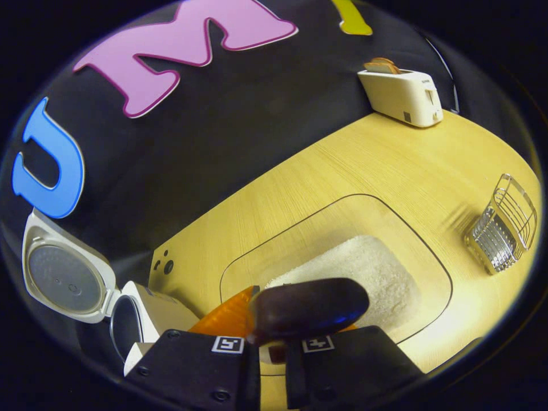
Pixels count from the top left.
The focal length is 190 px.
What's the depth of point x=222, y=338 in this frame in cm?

6.3 centimeters

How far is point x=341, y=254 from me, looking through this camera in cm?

24.6 centimeters

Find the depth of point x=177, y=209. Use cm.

44.3 centimeters

